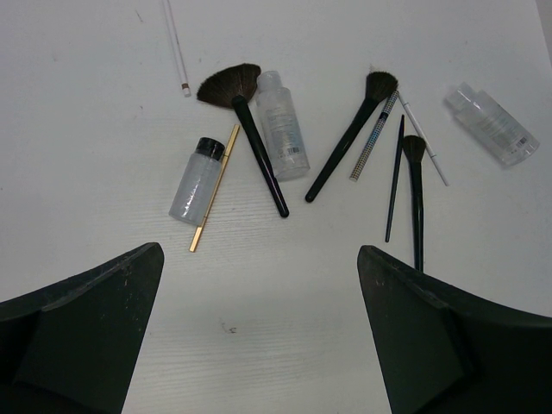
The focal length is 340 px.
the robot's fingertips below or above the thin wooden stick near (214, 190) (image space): below
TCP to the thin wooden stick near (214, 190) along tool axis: 17.3 centimeters
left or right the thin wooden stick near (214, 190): left
